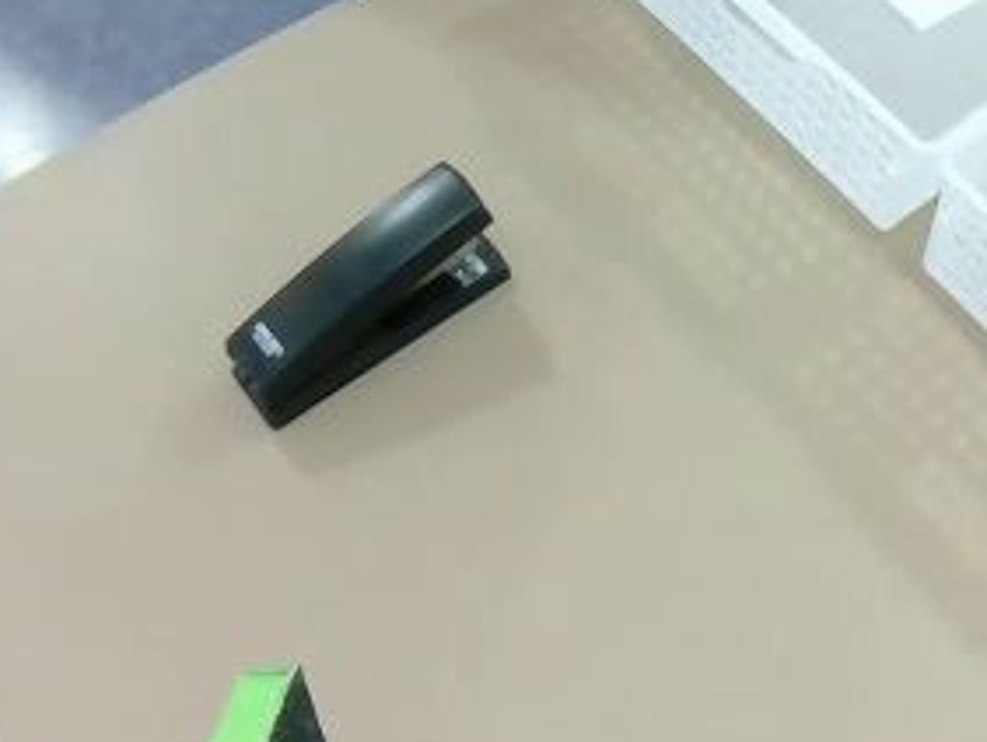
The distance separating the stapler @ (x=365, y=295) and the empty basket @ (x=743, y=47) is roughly 208 mm.
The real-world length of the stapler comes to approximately 116 mm.
